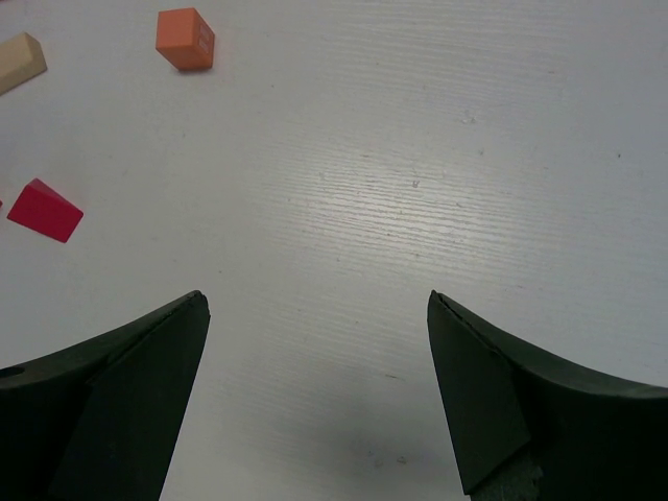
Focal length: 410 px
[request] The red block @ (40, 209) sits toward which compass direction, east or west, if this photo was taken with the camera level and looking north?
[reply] West
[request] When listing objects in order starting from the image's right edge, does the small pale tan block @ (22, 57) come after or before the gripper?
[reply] After
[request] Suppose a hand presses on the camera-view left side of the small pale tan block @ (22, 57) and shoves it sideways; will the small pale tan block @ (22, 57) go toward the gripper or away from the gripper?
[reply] Toward the gripper
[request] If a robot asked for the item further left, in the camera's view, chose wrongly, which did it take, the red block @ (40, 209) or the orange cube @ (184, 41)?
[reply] The orange cube
